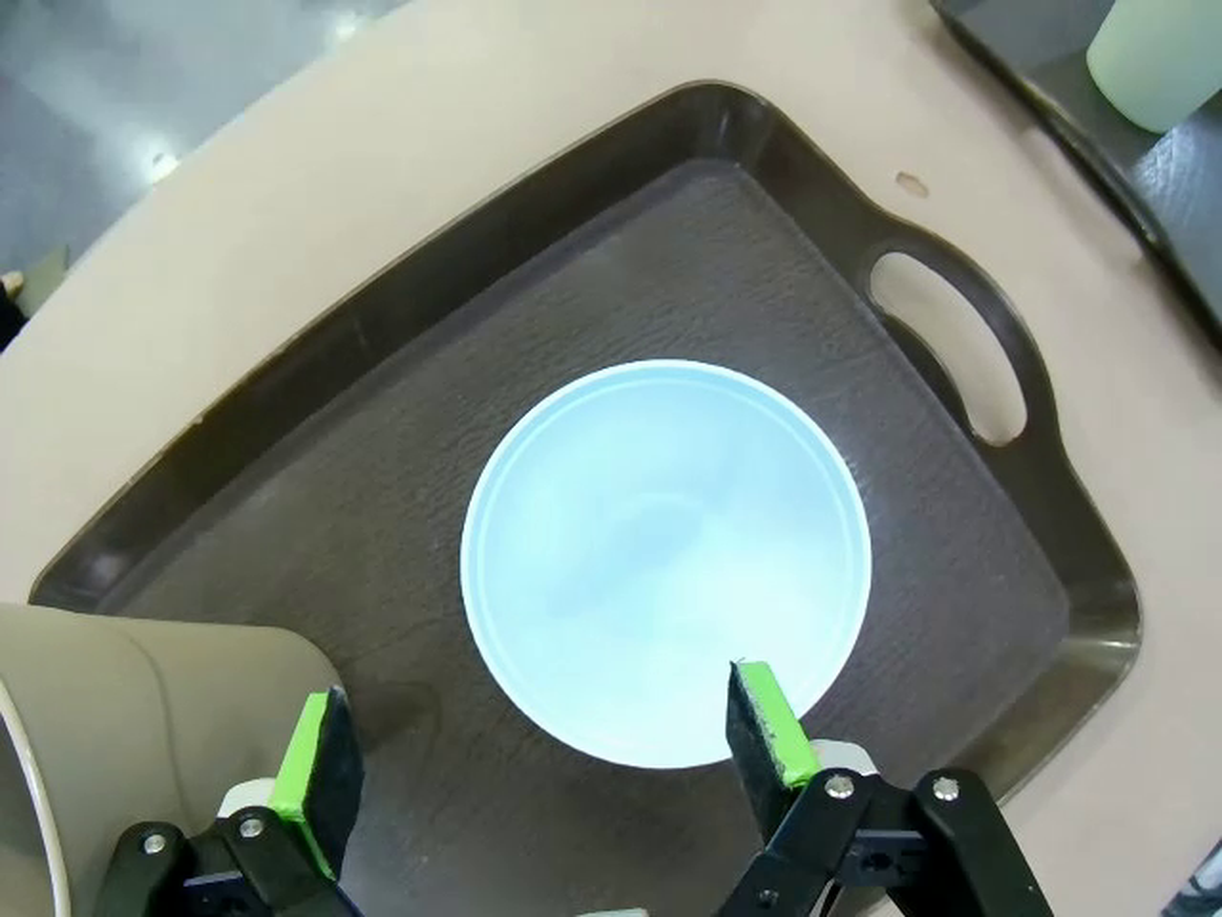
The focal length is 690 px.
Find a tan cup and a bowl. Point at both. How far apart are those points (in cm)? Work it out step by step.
Tan cup: pixel (134, 726), depth ≈ 11.6 cm
Bowl: pixel (667, 558), depth ≈ 19.7 cm
Difference across the image ≈ 12.1 cm
Depth difference = 19.7 − 11.6 = 8.1 cm
Straight-line distance = √(difference across the image² + depth difference²) = √(12.1² + 8.1²) = 14.6 cm
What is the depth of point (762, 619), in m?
0.189
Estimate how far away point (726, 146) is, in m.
0.262
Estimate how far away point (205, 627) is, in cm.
19.1
